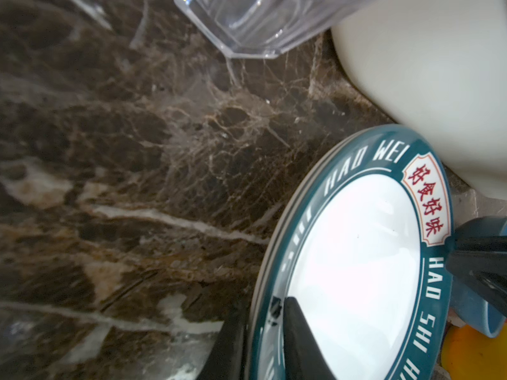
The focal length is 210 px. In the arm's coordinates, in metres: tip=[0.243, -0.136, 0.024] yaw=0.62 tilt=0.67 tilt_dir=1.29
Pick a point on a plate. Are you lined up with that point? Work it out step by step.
Plate: pixel (360, 246)
Where the gripper would land if lowered straight down: (261, 313)
Error right in the image ≈ 0.087 m
Error up in the image ≈ 0.010 m
Image right, in the arm's axes = (cos(yaw), sin(yaw)) = (cos(0.62), sin(0.62)) = (0.814, 0.581)
Image up, in the arm's axes = (-sin(yaw), cos(yaw)) = (-0.581, 0.814)
Move = error right × image right + error up × image up = 0.087 × (0.814, 0.581) + 0.010 × (-0.581, 0.814) = (0.065, 0.059) m
Target = tip + move = (0.243, -0.136) + (0.065, 0.059) = (0.308, -0.077) m
Length of the move = √(0.065² + 0.059²) = 0.088 m
Lined up (within 0.02 m)? 0.088 ≥ 0.02, so no
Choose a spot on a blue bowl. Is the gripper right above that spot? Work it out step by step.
Blue bowl: pixel (476, 312)
Where the gripper would land if lowered straight down: (261, 313)
Error right in the image ≈ 0.221 m
Error up in the image ≈ -0.063 m
Image right, in the arm's axes = (cos(yaw), sin(yaw)) = (cos(0.62), sin(0.62)) = (0.814, 0.581)
Image up, in the arm's axes = (-sin(yaw), cos(yaw)) = (-0.581, 0.814)
Move = error right × image right + error up × image up = 0.221 × (0.814, 0.581) + (-0.063) × (-0.581, 0.814) = (0.216, 0.077) m
Target = tip + move = (0.243, -0.136) + (0.216, 0.077) = (0.459, -0.059) m
Length of the move = √(0.216² + 0.077²) = 0.229 m
Lined up (within 0.02 m)? 0.229 ≥ 0.02, so no
